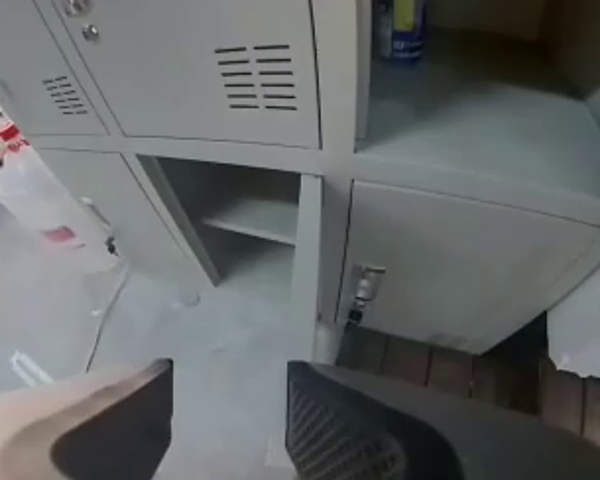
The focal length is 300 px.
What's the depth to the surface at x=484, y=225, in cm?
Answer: 29.1
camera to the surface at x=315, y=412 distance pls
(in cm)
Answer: 9.1
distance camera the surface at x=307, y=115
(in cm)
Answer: 25.2
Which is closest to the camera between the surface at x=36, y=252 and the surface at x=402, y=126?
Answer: surface at x=402, y=126
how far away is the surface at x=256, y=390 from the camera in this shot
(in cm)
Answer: 62.5
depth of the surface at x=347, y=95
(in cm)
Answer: 22.6
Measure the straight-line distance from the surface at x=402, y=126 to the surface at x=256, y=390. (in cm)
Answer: 59.1
